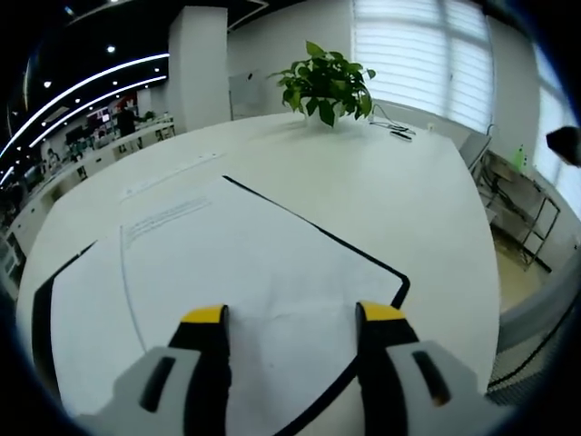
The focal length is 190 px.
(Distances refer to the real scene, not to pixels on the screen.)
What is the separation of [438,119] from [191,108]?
3004mm

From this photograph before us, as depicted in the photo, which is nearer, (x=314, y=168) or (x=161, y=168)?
(x=314, y=168)

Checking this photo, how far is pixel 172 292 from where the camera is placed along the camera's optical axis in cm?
12.3

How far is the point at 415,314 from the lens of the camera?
0.12m

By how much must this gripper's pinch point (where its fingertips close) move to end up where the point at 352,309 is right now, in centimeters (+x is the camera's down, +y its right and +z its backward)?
(0.4, 3.8, -0.1)

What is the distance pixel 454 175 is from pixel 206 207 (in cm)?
57.9

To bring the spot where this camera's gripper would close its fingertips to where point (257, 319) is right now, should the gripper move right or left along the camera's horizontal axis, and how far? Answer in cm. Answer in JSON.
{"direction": "left", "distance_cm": 2.7}

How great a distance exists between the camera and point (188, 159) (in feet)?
1.38

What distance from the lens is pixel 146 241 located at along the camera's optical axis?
170 millimetres

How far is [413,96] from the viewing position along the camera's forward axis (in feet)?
4.76

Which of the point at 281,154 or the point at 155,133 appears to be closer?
the point at 281,154

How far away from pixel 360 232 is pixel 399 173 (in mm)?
233

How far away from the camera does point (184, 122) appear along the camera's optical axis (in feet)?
6.68

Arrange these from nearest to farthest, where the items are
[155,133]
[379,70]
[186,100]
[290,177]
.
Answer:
[290,177] < [379,70] < [186,100] < [155,133]

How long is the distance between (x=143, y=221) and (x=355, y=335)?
0.27m

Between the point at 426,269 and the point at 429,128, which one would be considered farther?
the point at 429,128

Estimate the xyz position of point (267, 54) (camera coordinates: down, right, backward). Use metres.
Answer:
(-2.614, -0.406, -2.217)

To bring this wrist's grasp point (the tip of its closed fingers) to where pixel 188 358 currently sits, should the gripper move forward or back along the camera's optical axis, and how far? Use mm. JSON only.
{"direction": "back", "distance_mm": 67}

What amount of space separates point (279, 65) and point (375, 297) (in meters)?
3.17

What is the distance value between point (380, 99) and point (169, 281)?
238.6 centimetres

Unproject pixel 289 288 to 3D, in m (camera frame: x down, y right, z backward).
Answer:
(0.051, -0.003, -0.133)

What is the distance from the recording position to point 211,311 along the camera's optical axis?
9.1 cm

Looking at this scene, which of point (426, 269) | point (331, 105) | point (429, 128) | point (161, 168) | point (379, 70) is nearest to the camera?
point (426, 269)

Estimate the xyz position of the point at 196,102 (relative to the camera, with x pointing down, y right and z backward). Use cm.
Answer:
(-156.4, -129.9, -199.8)

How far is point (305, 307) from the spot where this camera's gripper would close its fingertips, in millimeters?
7

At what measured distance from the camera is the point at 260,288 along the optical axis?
0.436ft

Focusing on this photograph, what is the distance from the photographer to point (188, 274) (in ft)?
0.46
